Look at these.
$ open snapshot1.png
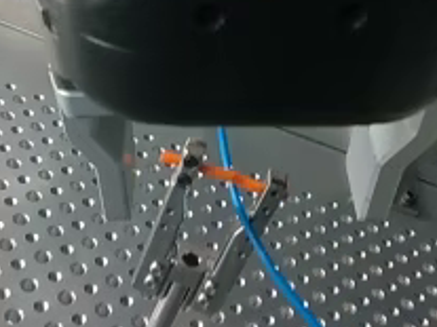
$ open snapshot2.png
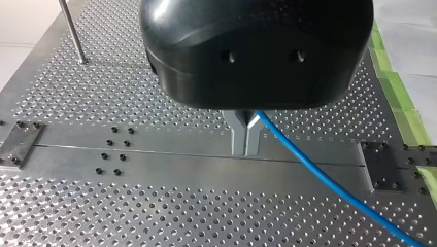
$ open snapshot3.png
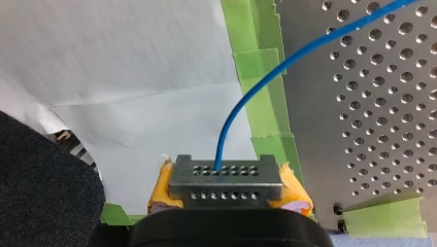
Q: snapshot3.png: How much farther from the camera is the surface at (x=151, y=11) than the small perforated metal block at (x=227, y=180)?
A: 15.8 centimetres
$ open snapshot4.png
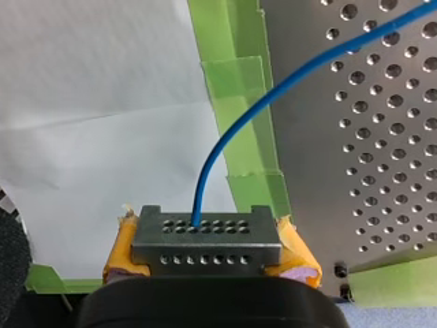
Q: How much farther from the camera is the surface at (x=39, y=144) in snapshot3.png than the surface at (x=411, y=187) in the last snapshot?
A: 13.7 centimetres
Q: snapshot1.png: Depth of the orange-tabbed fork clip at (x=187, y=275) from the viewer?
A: 21.0 centimetres
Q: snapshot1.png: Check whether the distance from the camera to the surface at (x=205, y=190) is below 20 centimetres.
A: No
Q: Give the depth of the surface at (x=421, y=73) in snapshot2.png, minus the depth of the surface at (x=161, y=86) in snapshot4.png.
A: 42.1 centimetres
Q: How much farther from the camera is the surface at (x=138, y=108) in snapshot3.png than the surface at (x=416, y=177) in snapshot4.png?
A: 6.7 centimetres
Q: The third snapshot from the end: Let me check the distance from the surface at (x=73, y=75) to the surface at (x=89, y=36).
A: 14.9 centimetres
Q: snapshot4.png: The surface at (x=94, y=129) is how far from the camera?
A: 33.3 centimetres
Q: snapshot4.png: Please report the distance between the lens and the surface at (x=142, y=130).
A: 31.8 centimetres
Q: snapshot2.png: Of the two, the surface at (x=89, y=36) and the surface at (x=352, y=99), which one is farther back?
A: The surface at (x=89, y=36)
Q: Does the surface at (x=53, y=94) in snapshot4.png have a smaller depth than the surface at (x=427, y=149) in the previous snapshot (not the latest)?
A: No
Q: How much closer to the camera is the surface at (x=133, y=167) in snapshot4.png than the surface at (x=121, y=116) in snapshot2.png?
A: 25.3 centimetres
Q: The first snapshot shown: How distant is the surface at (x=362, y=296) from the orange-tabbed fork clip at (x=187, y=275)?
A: 22.0 centimetres
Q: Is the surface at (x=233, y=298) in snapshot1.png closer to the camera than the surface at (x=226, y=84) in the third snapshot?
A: No
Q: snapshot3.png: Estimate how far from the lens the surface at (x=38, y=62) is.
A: 35.6 centimetres
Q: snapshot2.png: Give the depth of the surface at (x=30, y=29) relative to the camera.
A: 169.1 centimetres
